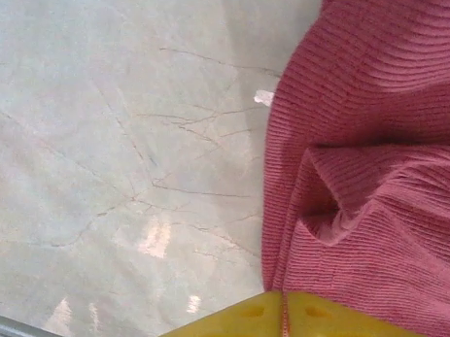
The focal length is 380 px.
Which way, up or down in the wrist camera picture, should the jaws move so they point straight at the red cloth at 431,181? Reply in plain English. The answer is up.
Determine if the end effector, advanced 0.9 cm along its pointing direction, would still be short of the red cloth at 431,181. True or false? True
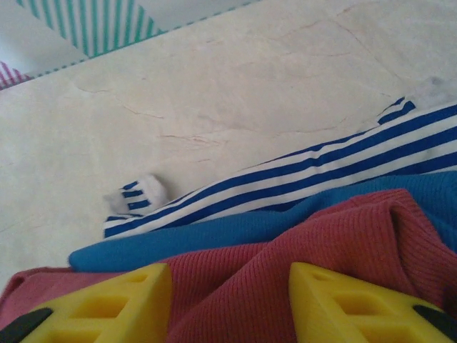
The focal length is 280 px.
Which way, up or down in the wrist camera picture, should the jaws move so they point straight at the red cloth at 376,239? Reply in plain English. The answer is up.
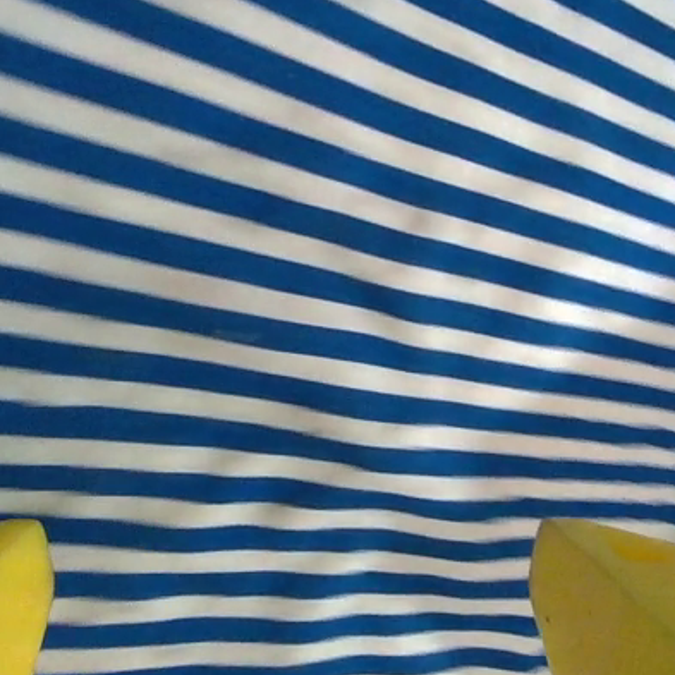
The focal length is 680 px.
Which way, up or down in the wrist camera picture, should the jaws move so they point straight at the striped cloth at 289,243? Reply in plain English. The answer is up.
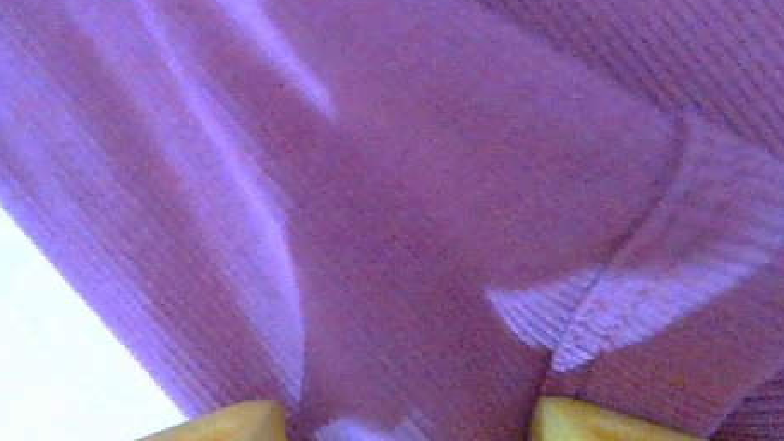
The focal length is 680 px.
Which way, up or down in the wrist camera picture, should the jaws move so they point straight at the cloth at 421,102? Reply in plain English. The answer is up.
